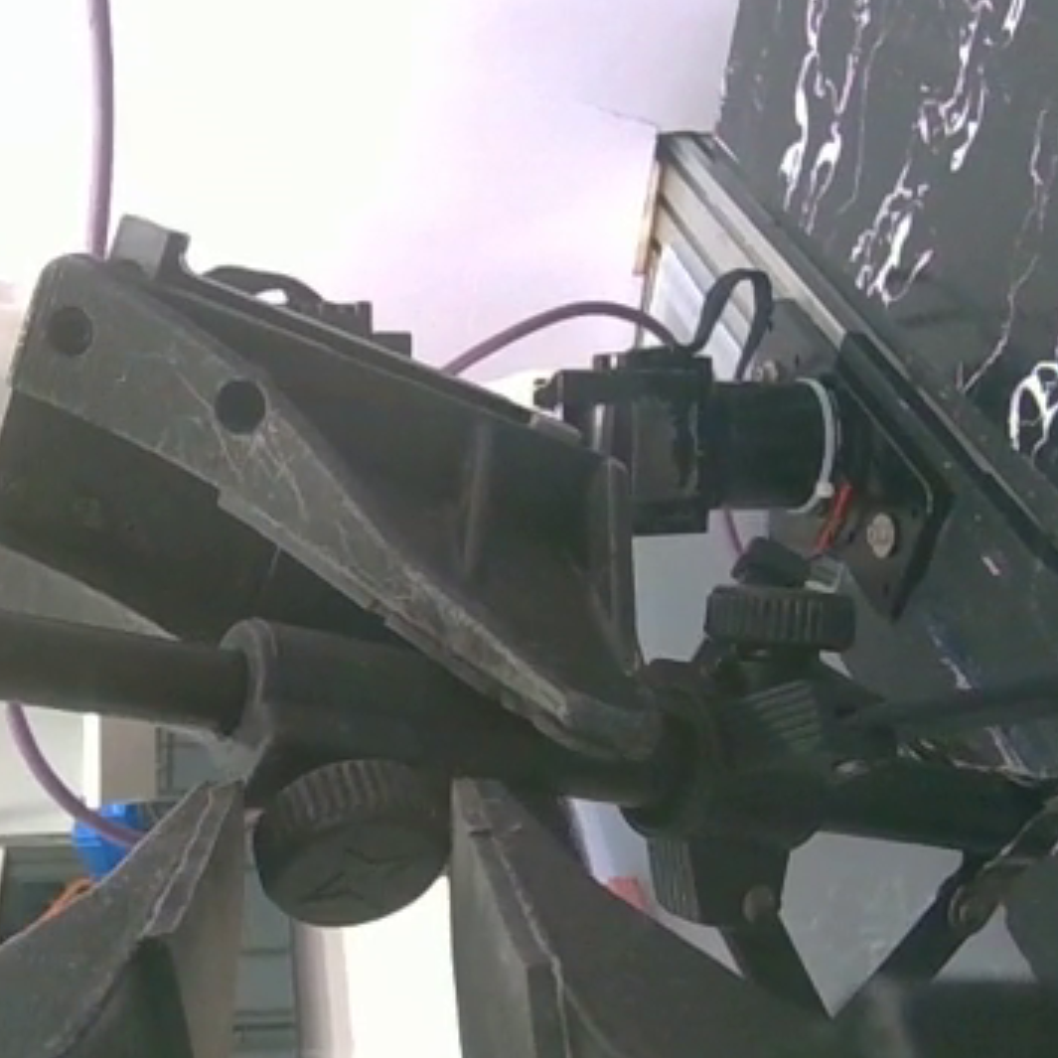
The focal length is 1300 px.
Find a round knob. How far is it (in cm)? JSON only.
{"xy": [353, 832], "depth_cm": 14.3}
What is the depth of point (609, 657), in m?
0.17
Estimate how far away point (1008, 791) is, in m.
0.21
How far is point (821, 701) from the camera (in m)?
0.18
